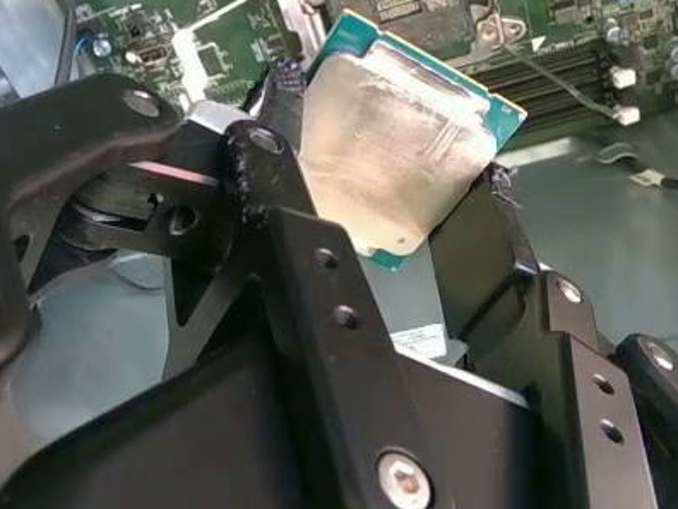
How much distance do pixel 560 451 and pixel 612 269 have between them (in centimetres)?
20.1

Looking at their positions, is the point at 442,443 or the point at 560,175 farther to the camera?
the point at 560,175

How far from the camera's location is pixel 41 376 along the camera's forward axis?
32.5 centimetres

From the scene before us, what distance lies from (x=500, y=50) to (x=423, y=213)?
0.17 m

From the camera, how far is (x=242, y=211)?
0.315 feet

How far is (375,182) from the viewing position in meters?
0.15

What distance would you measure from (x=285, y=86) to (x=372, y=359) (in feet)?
0.24

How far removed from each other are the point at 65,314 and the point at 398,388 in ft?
1.05

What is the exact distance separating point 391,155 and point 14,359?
9.5 centimetres

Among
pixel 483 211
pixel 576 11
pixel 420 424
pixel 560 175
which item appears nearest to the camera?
pixel 420 424

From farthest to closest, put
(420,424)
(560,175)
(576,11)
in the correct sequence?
(560,175)
(576,11)
(420,424)

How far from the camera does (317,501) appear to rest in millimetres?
64

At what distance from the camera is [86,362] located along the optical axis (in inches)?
12.68

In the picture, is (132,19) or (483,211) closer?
(483,211)

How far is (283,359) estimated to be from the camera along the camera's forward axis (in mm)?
77

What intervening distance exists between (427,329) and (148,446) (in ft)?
0.71

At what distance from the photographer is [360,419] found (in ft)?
0.22

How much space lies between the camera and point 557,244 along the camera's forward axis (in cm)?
28.6

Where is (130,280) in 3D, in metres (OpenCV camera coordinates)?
(-0.108, 0.013, 0.355)

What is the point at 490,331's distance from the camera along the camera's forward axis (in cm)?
12.4

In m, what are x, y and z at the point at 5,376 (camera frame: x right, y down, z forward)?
(-0.031, 0.011, 0.063)

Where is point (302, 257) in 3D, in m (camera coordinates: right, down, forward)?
(-0.005, 0.000, 0.085)

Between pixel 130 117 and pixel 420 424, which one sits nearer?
pixel 420 424
